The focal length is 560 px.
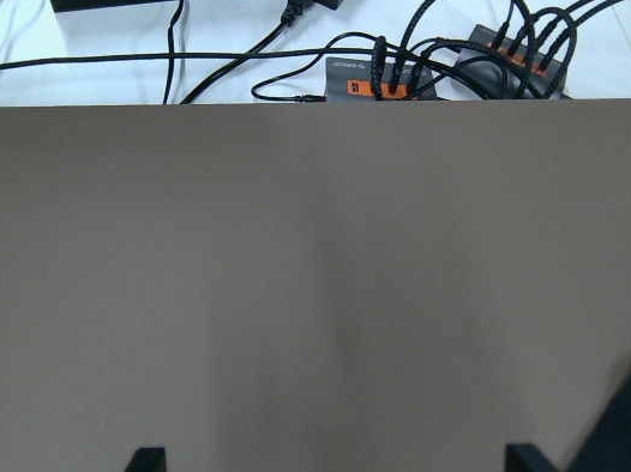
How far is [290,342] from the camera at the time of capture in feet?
1.15

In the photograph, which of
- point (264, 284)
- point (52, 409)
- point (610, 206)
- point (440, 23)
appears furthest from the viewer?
point (440, 23)

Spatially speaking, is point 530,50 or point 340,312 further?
point 530,50

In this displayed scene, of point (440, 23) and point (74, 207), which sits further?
point (440, 23)

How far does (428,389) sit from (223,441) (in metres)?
0.13

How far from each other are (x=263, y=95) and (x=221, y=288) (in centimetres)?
27.9

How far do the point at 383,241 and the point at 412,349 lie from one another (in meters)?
0.08

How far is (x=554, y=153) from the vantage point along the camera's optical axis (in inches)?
17.05

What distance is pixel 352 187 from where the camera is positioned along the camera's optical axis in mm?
406

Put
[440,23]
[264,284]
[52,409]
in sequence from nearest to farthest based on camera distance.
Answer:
[52,409], [264,284], [440,23]

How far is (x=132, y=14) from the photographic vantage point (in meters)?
0.60

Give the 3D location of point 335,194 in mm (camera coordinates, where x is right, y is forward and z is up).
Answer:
(14, 402, 30)

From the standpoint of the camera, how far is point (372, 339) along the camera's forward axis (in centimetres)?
35.3

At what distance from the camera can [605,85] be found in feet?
2.06

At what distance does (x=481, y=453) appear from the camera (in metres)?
0.33

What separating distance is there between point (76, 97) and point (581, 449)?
520 millimetres

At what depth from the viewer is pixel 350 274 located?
0.37 metres

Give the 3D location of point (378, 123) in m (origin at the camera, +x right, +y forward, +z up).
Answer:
(0.048, 0.435, 0.086)

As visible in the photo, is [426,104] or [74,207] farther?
[426,104]

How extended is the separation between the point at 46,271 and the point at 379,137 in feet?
0.84

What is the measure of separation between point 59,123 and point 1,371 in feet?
0.62

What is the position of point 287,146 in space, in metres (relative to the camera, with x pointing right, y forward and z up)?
(-0.021, 0.420, 0.067)

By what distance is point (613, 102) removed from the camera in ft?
1.54
